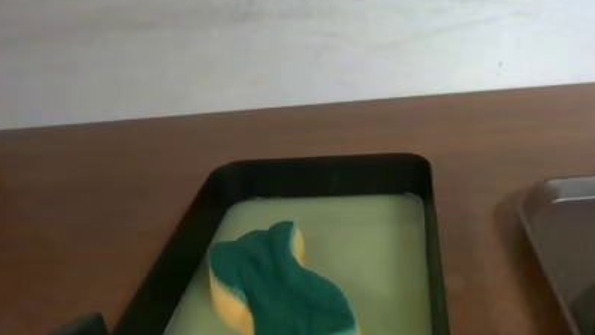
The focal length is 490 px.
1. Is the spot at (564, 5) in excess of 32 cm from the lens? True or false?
true
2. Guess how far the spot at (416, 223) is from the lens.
38.0 cm
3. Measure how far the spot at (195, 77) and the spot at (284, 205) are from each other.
27.6 cm
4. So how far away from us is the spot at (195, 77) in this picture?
63.3 cm
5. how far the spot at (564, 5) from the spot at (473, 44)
11.0 cm
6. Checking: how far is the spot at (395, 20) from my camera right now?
55.9 cm
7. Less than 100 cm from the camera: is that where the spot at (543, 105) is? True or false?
true
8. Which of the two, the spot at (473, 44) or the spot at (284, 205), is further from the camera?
the spot at (473, 44)
